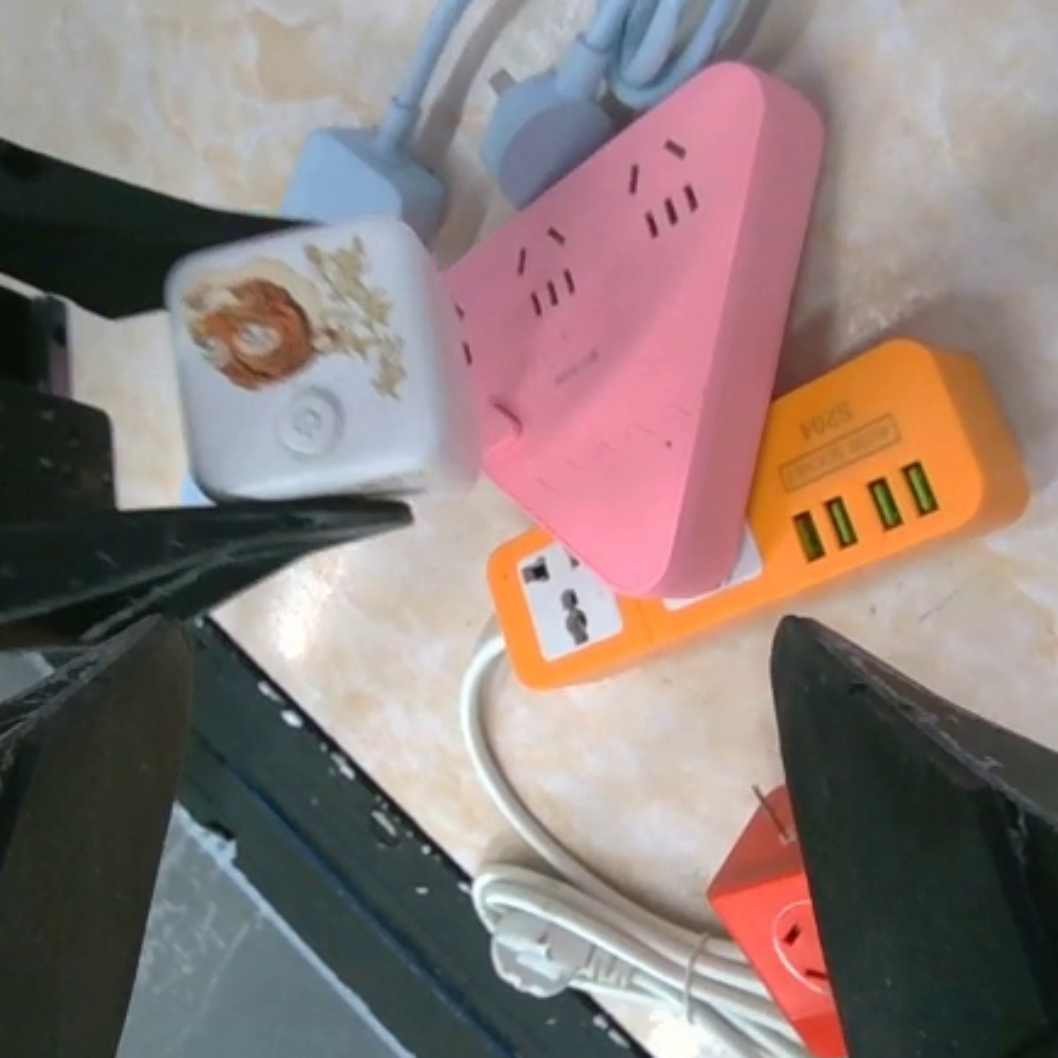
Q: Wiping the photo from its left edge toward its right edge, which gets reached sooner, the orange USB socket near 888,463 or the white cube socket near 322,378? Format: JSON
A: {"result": "the white cube socket"}
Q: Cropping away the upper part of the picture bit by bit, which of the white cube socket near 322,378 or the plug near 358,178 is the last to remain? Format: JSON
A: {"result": "the white cube socket"}
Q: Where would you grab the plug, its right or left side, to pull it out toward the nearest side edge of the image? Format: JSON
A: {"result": "left"}
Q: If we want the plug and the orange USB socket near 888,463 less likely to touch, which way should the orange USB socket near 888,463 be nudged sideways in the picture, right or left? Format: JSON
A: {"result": "right"}
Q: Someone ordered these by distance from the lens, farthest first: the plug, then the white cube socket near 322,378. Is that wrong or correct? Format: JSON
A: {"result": "correct"}
